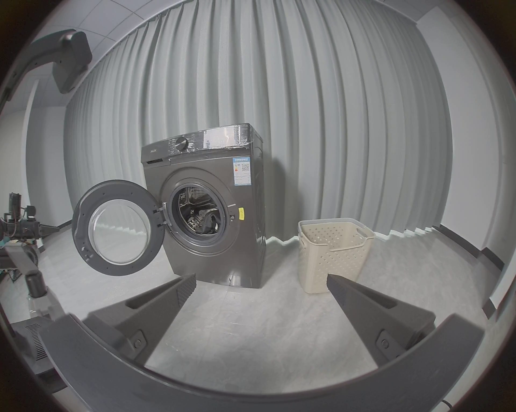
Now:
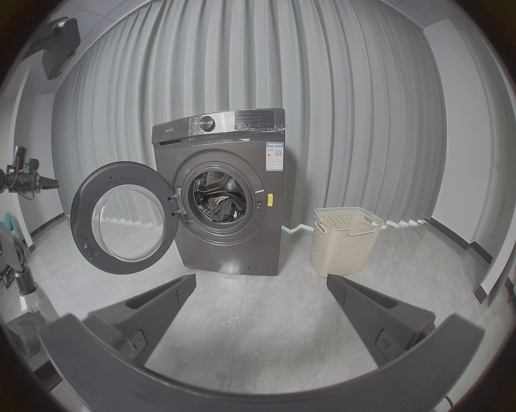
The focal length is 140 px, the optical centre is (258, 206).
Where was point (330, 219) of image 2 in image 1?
[317, 231]
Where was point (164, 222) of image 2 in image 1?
[149, 232]
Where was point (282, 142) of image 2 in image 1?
[249, 156]
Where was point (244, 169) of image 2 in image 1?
[216, 185]
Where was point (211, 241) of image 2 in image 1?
[194, 251]
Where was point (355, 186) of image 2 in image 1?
[351, 195]
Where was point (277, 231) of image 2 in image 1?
[254, 244]
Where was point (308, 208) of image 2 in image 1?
[302, 220]
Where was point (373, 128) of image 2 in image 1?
[367, 132]
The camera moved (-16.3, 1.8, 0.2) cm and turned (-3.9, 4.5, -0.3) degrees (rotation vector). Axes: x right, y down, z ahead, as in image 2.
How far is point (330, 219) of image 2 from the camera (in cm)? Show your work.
Match in image 1: (317, 231)
Lens distortion: too large to triangulate
Depth ≈ 83.1 cm
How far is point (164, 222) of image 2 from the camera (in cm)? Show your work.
Match in image 1: (149, 232)
Lens distortion: too large to triangulate
Depth ≈ 54.4 cm
